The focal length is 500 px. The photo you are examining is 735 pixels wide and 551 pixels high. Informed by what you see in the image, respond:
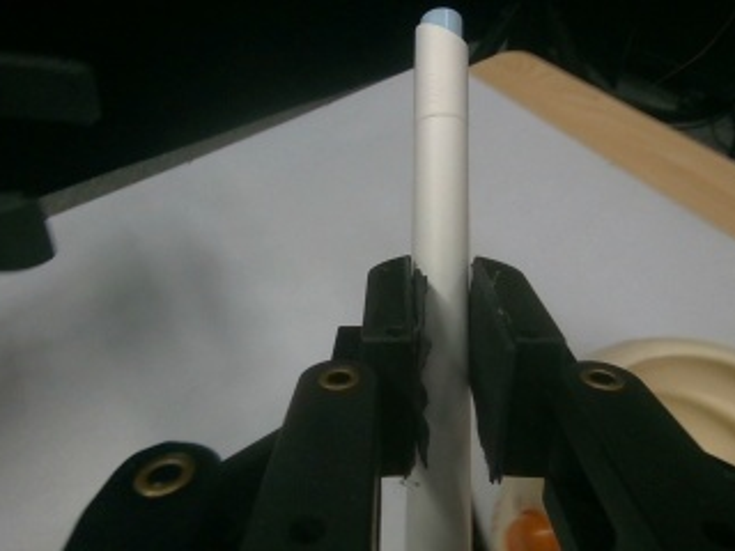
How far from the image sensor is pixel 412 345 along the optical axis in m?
0.07

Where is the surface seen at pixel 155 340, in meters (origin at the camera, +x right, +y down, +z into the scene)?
(-0.121, 0.037, 0.291)

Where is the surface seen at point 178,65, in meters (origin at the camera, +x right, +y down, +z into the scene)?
(-0.197, -0.219, 0.528)

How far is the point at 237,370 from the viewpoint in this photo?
0.896ft

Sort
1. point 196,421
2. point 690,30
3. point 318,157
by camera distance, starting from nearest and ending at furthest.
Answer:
point 196,421 < point 318,157 < point 690,30

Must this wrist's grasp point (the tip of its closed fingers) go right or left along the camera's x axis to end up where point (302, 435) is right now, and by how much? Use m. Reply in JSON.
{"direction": "left", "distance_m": 0.022}

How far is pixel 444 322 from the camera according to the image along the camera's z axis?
90 mm

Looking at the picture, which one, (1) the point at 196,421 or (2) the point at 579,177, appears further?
(2) the point at 579,177

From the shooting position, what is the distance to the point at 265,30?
1.822ft

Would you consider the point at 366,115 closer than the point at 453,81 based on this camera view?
No

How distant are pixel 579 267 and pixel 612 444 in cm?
26.2

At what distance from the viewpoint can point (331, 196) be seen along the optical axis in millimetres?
356

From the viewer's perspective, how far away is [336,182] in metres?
0.36

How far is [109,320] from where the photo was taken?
0.998ft

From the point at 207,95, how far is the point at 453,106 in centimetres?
53.3

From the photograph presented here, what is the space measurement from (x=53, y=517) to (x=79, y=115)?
18.3cm

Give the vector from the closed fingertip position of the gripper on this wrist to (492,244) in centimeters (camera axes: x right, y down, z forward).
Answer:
(6.5, -2.6, 20.1)

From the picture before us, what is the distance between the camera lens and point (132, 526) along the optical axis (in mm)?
51

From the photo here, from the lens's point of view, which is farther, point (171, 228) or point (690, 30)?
point (690, 30)

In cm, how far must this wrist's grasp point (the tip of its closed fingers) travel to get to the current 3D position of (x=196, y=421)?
18.9

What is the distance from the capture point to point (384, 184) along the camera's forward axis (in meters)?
0.36

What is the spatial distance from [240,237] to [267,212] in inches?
1.08

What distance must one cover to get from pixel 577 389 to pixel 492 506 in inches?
6.94

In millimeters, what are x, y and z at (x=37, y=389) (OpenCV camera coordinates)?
(-178, 62, 279)

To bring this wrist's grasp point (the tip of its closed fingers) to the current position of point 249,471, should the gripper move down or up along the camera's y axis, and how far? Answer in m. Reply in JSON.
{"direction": "down", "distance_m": 0.019}

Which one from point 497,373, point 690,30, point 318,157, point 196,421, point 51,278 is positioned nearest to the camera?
point 497,373

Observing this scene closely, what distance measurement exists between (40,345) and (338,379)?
29.4 cm
